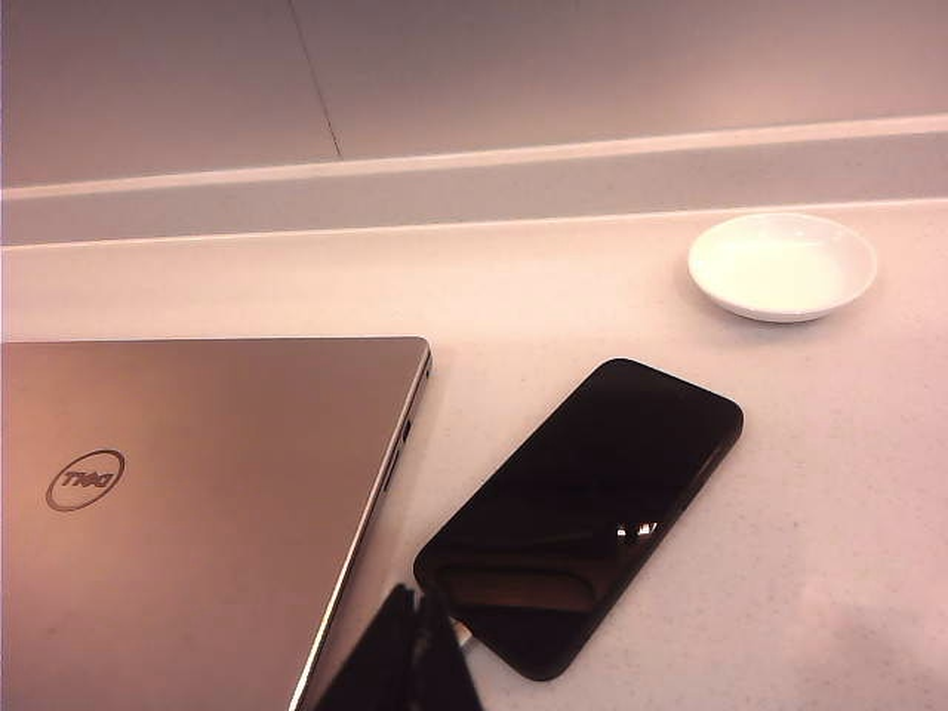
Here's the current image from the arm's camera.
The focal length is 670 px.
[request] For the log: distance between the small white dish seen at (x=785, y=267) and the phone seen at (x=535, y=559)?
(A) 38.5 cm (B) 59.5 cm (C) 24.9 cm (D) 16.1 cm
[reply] C
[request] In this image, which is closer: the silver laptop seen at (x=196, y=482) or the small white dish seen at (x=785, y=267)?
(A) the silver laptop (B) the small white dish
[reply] A
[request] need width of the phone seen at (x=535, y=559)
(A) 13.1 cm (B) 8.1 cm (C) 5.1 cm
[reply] B
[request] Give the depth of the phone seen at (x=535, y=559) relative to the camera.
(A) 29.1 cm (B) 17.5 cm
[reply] A
